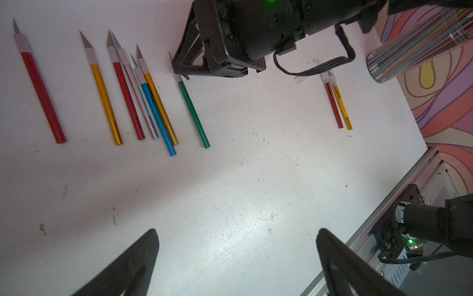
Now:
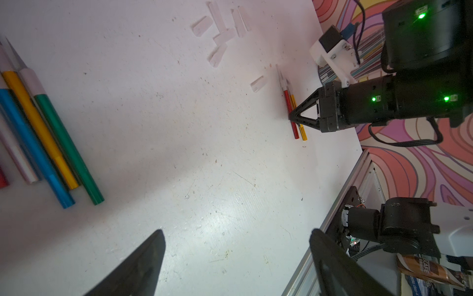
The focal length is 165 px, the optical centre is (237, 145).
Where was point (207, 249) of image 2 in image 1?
[256, 207]
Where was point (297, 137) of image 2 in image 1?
[341, 126]
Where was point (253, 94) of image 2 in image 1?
[296, 86]
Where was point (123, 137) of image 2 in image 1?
[200, 116]
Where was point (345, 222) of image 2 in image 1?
[399, 218]
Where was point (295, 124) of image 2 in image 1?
[338, 114]
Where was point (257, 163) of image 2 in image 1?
[300, 145]
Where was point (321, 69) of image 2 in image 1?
[370, 60]
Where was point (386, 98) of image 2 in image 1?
moved
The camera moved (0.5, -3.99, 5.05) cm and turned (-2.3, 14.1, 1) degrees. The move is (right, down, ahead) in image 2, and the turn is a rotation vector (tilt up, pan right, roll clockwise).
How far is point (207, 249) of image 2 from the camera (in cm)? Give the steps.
Match in image 1: (256, 207)
Lens distortion: small, but non-square pixels can throw off triangulation
Depth by eye ≈ 19.7 cm
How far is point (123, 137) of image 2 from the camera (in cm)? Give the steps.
Match in image 1: (200, 116)
Lens distortion: small
Corrected for the turn = (200, 116) rotated by (2.3, -14.1, -1) degrees = (153, 107)
Disparity in x = 153 - 123 = 30 px
Pixels from centre = 153 - 237 = -84 px
Depth = (focal length * move right - pixels from centre * move ahead) / disparity = (165 * 0.5 - (-84) * 5.05) / 30 = (82.5 - (-424.2)) / 30 = 506.7 / 30 = 16.9 cm
